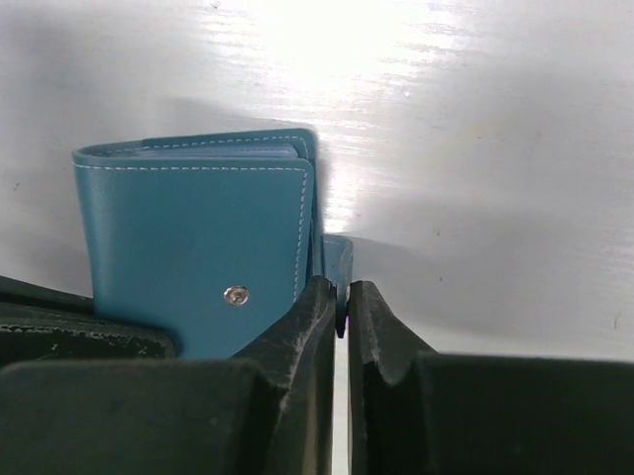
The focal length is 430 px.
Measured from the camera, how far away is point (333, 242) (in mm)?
167

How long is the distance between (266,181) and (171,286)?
0.164 feet

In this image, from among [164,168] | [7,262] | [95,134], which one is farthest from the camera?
[7,262]

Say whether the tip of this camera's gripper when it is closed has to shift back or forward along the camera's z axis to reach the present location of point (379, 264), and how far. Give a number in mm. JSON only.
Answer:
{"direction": "forward", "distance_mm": 20}

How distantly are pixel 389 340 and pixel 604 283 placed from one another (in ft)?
0.359

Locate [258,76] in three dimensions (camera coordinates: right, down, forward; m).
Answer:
(-0.021, -0.059, 0.157)

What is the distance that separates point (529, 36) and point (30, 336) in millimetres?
181

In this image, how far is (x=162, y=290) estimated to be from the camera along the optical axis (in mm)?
152

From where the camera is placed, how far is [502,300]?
0.161 m

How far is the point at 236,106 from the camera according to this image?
6.41 inches

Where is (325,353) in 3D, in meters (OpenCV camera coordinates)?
(0.002, 0.027, 0.101)

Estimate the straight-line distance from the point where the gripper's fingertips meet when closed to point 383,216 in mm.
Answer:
33

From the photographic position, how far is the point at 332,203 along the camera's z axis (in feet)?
0.544

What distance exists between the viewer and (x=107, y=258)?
145mm

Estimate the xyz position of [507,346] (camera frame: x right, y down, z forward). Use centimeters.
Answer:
(7.7, 4.4, 16.7)

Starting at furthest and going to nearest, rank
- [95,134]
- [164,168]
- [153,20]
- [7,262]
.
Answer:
[7,262]
[95,134]
[153,20]
[164,168]

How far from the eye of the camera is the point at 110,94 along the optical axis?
174 mm

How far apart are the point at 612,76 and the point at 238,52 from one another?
0.127m

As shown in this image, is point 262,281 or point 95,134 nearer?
point 262,281

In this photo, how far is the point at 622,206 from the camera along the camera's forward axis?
5.50 inches

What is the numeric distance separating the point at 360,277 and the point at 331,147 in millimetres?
53

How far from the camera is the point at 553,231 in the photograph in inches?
5.83

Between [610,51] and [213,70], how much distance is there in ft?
0.444

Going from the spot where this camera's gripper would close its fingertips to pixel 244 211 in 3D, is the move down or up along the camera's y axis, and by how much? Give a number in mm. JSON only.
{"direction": "up", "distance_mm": 26}

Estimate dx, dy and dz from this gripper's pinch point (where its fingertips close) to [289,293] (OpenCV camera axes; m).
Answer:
(-0.019, 0.002, 0.005)

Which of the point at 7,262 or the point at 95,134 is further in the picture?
the point at 7,262

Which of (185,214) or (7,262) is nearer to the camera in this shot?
(185,214)
